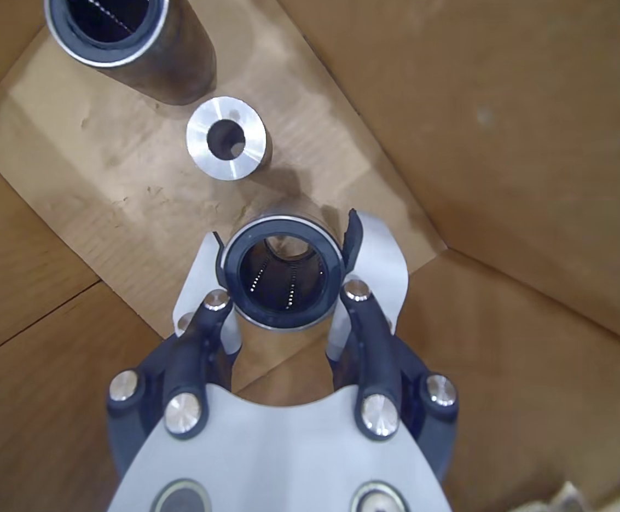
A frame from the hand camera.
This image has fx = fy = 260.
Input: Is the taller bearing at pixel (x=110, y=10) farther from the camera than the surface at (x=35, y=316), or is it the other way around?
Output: The surface at (x=35, y=316).
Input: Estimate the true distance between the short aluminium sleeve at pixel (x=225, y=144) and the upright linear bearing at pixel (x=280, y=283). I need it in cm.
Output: Approximately 8.1 centimetres.
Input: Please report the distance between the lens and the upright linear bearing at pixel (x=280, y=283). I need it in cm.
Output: Approximately 12.9 centimetres.
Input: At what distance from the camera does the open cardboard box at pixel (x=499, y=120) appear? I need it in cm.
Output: Approximately 7.2 centimetres.
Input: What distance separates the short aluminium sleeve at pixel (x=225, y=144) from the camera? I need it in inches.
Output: Approximately 5.4 inches.
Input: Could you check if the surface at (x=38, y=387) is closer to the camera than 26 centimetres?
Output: Yep.
